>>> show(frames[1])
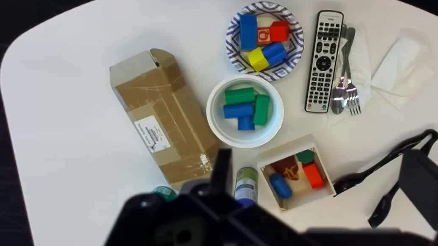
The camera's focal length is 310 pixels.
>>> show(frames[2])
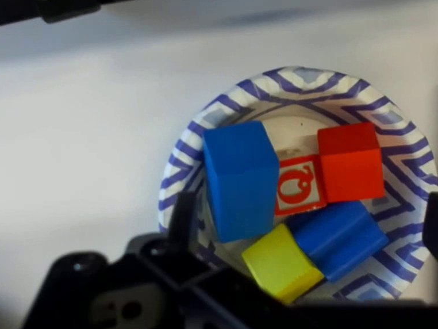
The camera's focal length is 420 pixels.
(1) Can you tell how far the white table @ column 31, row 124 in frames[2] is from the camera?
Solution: ~24 cm
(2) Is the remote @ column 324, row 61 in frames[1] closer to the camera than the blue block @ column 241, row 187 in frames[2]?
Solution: no
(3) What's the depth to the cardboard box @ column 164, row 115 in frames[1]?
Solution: ~61 cm
